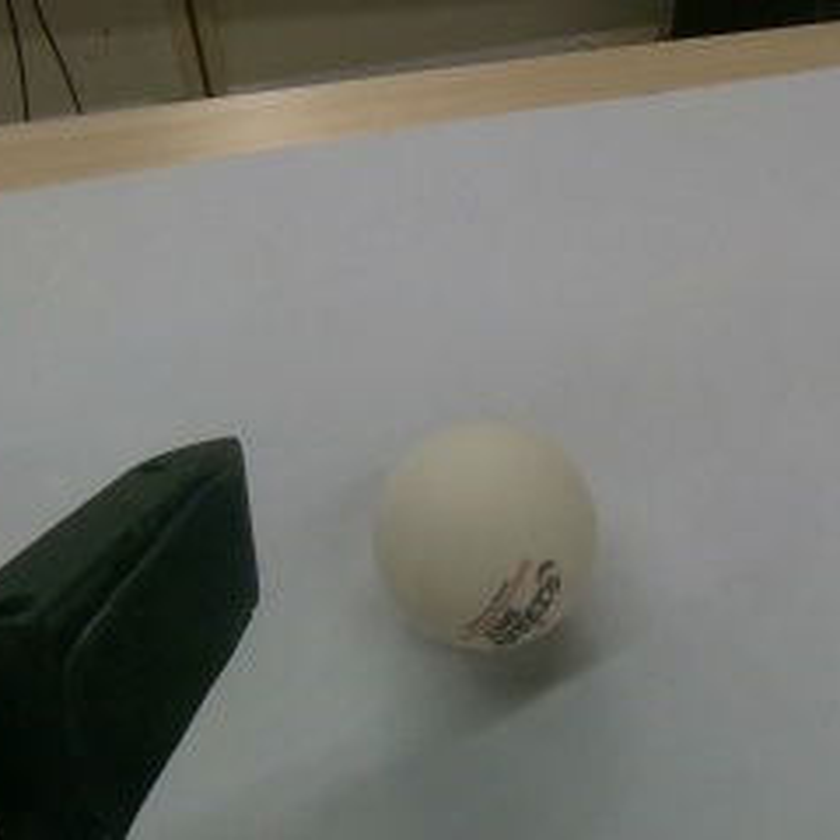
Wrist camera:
1. how wide would u say the white table tennis ball is
(Unit: m)
0.037m
